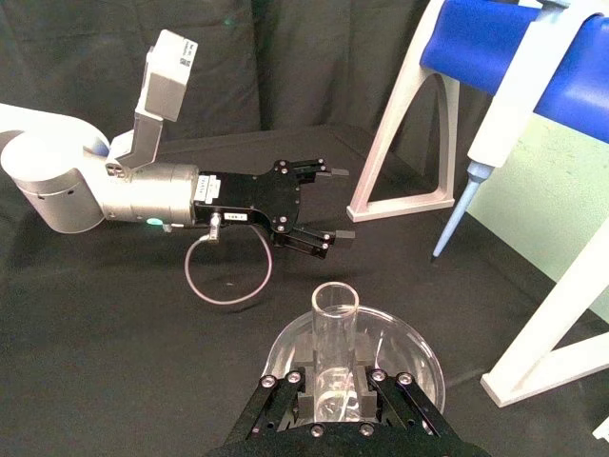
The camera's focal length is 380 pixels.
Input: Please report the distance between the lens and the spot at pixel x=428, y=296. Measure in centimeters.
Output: 42 cm.
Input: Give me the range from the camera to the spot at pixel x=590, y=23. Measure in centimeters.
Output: 26 cm.
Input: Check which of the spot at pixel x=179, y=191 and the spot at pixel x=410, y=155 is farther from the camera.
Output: The spot at pixel x=410, y=155.
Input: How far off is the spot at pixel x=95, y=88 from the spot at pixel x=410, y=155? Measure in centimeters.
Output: 66 cm.
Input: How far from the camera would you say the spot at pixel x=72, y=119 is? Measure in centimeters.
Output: 36 cm.
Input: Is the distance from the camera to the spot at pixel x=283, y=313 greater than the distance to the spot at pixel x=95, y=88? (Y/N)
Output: N.
